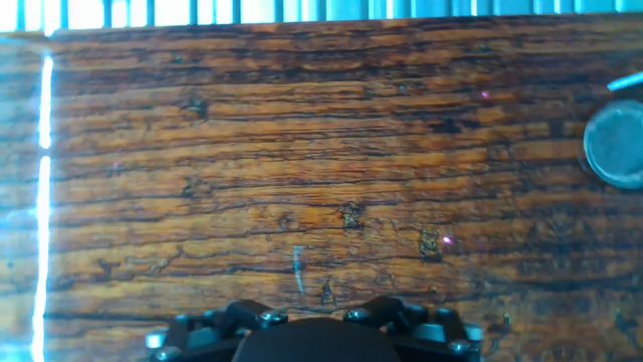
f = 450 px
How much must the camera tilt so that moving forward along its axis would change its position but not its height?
About 89 degrees.
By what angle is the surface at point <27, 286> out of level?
About 0 degrees.
